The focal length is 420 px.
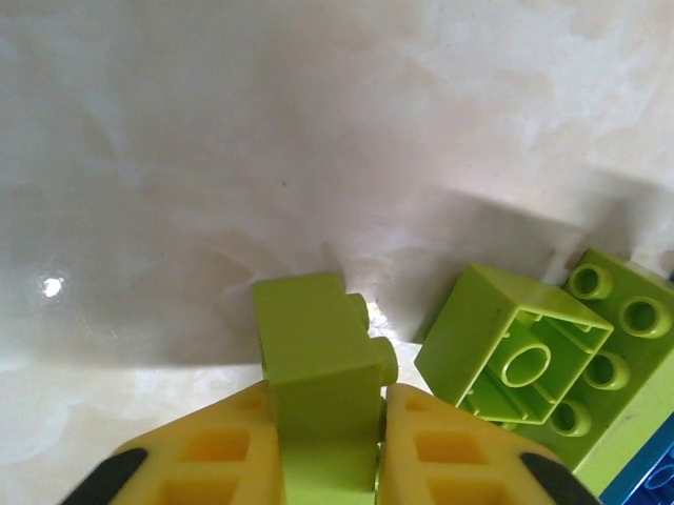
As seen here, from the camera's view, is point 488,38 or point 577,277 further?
point 577,277

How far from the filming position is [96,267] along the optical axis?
82mm

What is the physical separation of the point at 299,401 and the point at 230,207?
40mm

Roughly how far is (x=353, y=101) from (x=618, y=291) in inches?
3.22

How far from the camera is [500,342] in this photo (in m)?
0.10

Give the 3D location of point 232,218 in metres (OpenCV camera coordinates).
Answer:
(-0.020, -0.008, 0.084)

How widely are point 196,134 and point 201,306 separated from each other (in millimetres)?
38

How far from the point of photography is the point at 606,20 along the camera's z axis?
0.280 feet

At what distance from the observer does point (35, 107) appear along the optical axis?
0.07 m

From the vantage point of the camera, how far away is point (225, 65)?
0.07 metres

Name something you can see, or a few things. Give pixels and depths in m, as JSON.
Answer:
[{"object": "lime green lego", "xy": [321, 352], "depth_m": 0.072}]

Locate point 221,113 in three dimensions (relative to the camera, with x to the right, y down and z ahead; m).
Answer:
(-0.020, -0.026, 0.075)

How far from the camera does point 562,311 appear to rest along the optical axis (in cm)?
9.1

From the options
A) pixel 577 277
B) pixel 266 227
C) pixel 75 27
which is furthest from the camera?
pixel 577 277

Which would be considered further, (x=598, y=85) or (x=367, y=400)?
(x=598, y=85)

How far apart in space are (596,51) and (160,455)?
0.11 meters

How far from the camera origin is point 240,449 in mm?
72

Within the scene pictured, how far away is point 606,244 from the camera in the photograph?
116 mm
